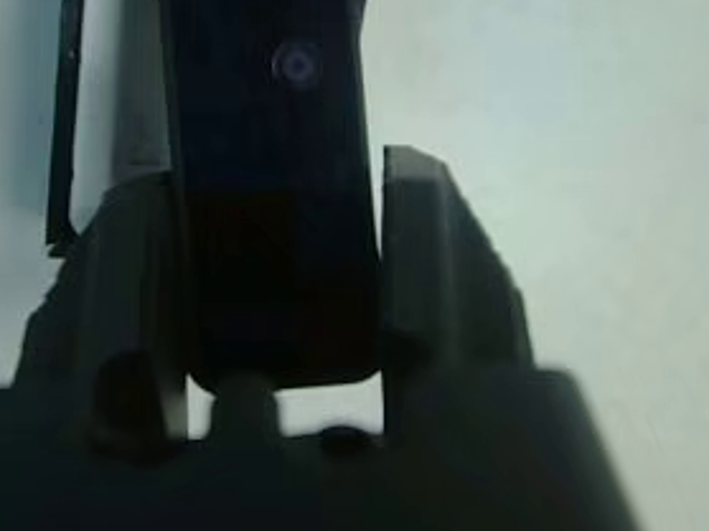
Q1. If you measured from the camera, would the spot at pixel <695, 8> or the spot at pixel <138, 90> be closer?
A1. spot at pixel <138, 90>

Q2. How far off is the spot at pixel <108, 171> from whoever took this picture, in cm?
A2. 12.6

Q3. camera to the spot at pixel <301, 356> distance pls
Give it in cm.
A3. 10.5

Q4. For this image, determine the depth of the spot at pixel <451, 26>. Give it in cm.
A4. 16.1

